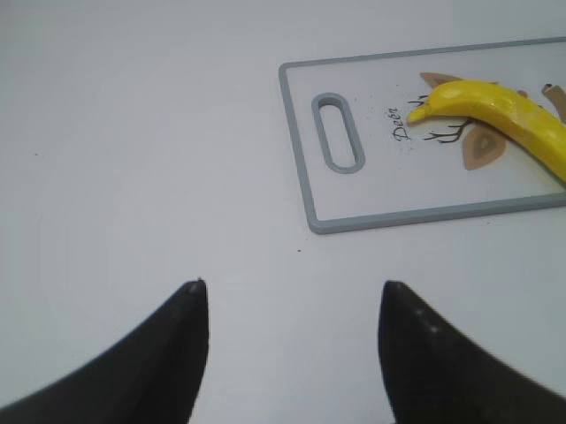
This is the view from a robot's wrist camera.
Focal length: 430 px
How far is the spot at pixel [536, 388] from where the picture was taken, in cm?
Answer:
7.2 centimetres
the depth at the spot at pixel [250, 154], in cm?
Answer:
43.6 centimetres
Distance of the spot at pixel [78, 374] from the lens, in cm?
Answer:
7.3 centimetres
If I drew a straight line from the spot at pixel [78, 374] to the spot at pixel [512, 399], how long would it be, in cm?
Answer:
7.0 centimetres
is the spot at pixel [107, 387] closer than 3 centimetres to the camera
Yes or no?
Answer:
No
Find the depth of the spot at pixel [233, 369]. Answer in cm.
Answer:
32.1 centimetres
